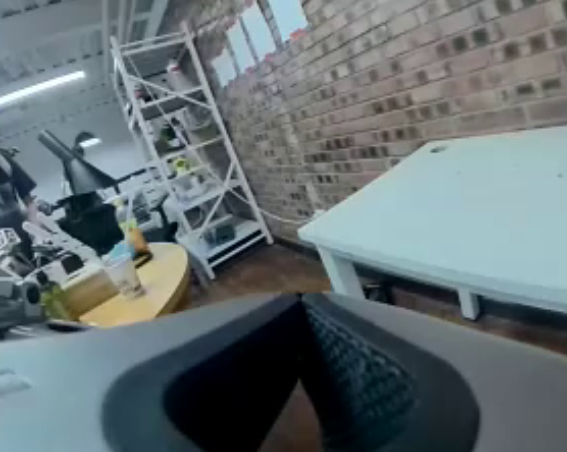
### Say the depth of point 304,277. Use meters. Roughly is fine. Leave out the unit.
2.1

### Point 72,1 is how far from the camera, in meters? Roughly is fine. Leave out the unit.
2.4

### Depth reading at point 315,7, in meters? Roughly is fine. Leave out the unit.
1.1

### Depth of point 94,70 from the viewer, in meters? Roughly is fine. Leave out the unit.
3.6

